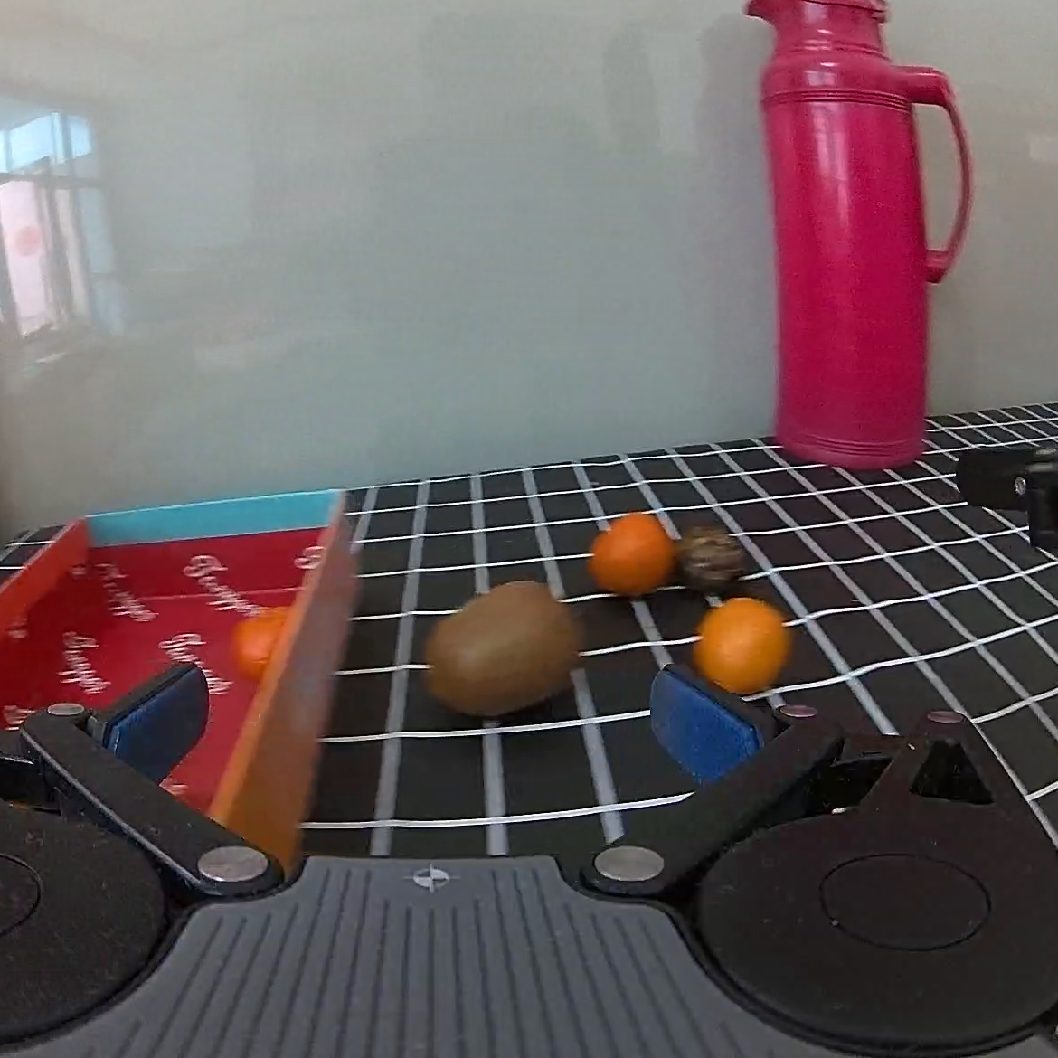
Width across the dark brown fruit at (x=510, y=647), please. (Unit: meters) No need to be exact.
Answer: 0.07 m
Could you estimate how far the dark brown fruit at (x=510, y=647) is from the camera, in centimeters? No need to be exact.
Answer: 25 cm
